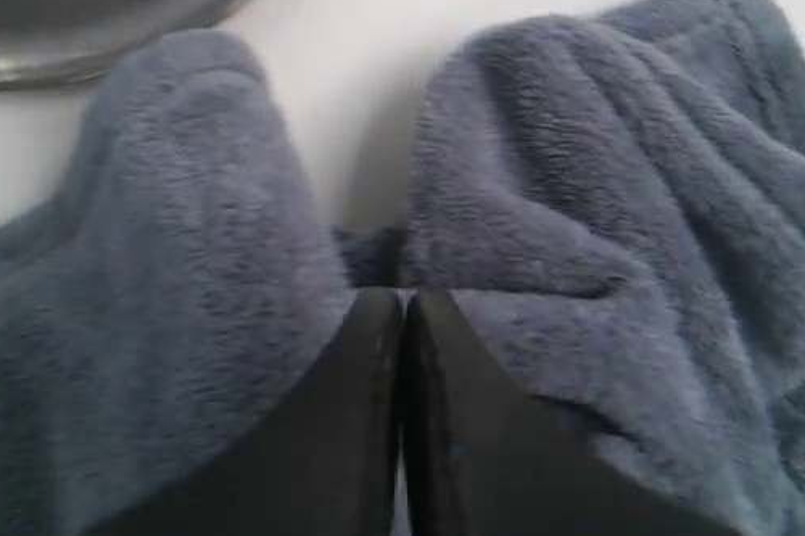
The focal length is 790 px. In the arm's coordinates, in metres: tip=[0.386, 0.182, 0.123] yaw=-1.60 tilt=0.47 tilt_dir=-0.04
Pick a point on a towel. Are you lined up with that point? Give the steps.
Towel: at (643, 213)
Spot straight below the gripper: (385, 320)
Error right in the image ≈ 0.068 m
Error up in the image ≈ 0.034 m
Image right, in the arm's axes = (cos(yaw), sin(yaw)) = (cos(-1.60), sin(-1.60)) = (-0.029, -1.000)
Image up, in the arm's axes = (-sin(yaw), cos(yaw)) = (1.000, -0.029)
Move = error right · image right + error up · image up = 0.068 · (-0.029, -1.000) + 0.034 · (1.000, -0.029) = (0.032, -0.069) m
Goal = tip + move = (0.386, 0.182) + (0.032, -0.069) = (0.418, 0.113) m
Distance to move = √(0.032² + (-0.069)²) = 0.076 m
Lined up (within 0.02 m)? 0.076 ≥ 0.02, so no
